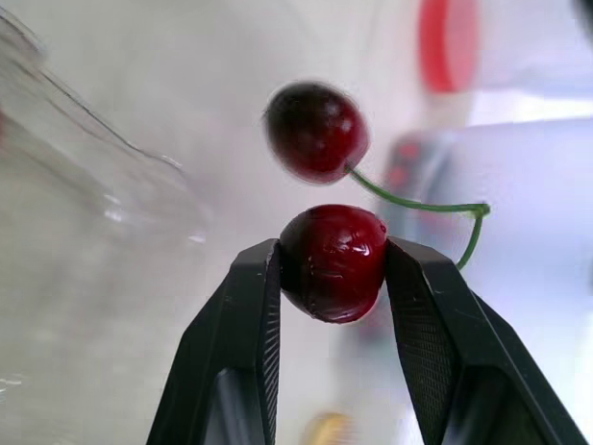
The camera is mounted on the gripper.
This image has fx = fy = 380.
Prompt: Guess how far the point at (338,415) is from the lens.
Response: 41.6 cm.

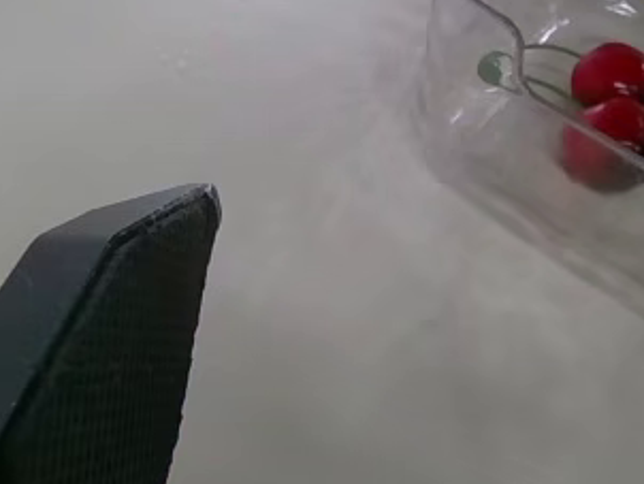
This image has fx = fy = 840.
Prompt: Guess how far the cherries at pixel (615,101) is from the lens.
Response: 26.8 cm.

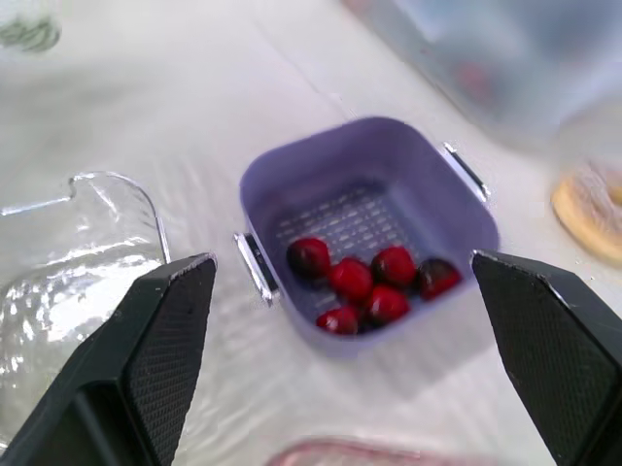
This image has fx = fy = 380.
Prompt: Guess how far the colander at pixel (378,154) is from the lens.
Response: 31.6 cm.

